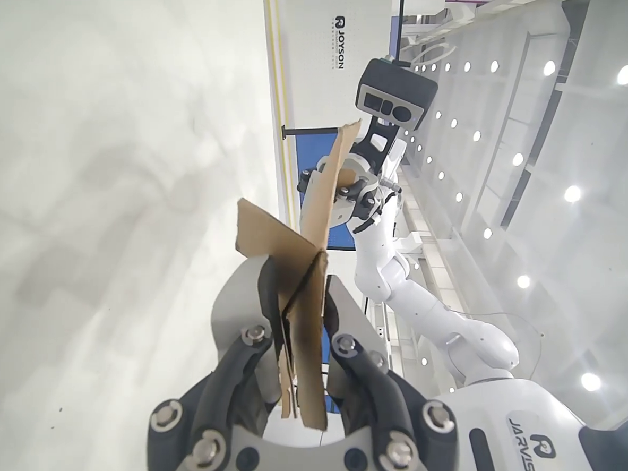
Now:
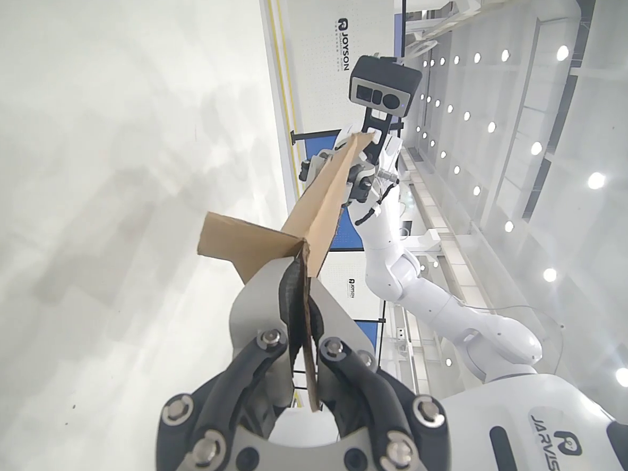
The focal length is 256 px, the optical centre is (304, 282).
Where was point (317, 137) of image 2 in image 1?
[308, 133]
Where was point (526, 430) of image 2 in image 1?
[504, 433]
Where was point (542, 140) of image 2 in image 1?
[524, 152]
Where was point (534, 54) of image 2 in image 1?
[522, 68]
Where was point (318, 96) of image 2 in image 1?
[311, 93]
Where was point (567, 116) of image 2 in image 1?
[549, 130]
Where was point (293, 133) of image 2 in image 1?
[284, 127]
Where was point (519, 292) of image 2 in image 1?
[494, 297]
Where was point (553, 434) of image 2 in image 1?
[529, 437]
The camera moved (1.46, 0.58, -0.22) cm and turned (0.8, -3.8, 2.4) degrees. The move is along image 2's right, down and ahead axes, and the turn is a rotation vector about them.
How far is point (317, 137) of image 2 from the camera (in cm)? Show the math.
In image 1: (308, 133)
Lens distortion: small
Corrected for the turn = (308, 133) rotated by (-0.8, 3.8, -2.4) degrees = (319, 137)
Parallax in x = 319 - 317 = 2 px, too small to triangulate
Estimated depth ≈ 272.0 cm
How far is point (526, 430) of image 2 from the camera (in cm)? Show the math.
In image 1: (504, 433)
Lens distortion: too large to triangulate
Estimated depth ≈ 32.0 cm
